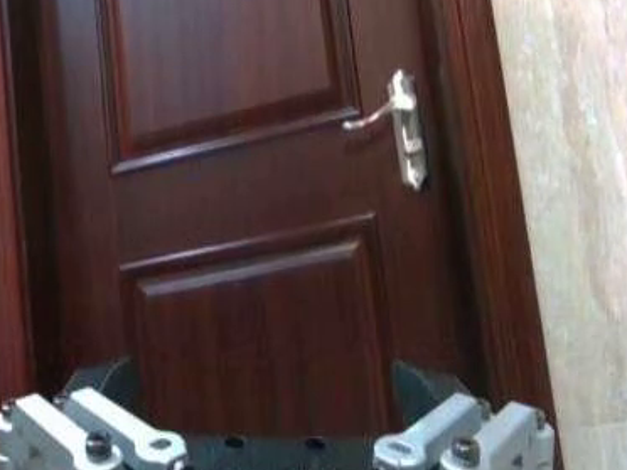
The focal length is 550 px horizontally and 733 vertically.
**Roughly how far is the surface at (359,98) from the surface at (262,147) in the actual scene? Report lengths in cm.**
17.9 centimeters

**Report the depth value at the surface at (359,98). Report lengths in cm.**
95.2 centimeters

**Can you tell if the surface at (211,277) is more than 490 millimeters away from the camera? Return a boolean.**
true

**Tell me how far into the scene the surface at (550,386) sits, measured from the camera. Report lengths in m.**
0.806 meters

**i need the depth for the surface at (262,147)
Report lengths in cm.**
95.9 centimeters

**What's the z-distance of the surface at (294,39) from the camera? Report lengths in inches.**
38.0 inches

